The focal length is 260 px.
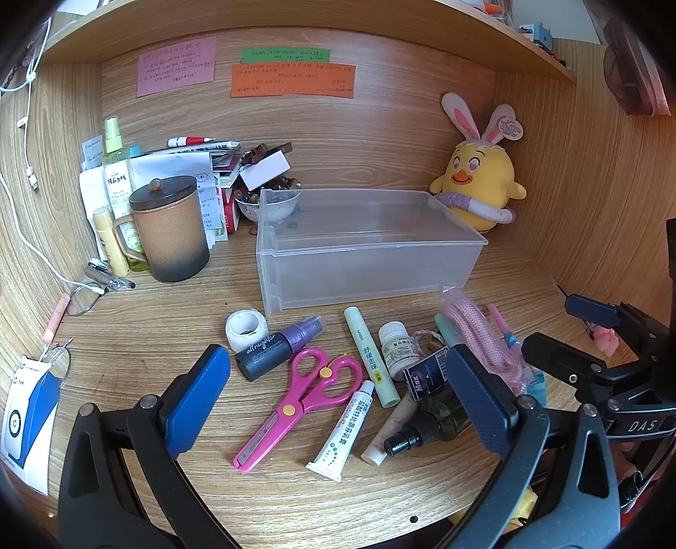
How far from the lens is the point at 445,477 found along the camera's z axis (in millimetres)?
135

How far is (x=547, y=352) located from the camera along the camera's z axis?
100 mm

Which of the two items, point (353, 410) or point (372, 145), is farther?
point (372, 145)

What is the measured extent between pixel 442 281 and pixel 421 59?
41.4 centimetres

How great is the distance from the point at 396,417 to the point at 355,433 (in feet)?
0.106

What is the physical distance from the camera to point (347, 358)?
8.51 inches

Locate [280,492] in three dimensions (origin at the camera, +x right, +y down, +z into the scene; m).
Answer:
(-0.039, 0.148, 0.126)

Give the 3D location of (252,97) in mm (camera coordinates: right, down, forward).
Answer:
(-142, -291, 341)

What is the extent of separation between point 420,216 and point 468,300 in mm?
243

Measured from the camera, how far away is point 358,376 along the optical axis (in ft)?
0.666

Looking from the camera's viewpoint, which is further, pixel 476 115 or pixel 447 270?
pixel 476 115

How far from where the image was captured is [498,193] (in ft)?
1.225

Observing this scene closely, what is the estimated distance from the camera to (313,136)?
41.0 centimetres

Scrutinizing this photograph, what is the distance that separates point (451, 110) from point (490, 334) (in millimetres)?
442

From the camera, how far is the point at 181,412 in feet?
0.209

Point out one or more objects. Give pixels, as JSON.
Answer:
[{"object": "empty clear bin", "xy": [363, 245]}]

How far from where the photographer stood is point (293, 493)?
0.126 m

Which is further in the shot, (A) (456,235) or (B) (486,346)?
(A) (456,235)
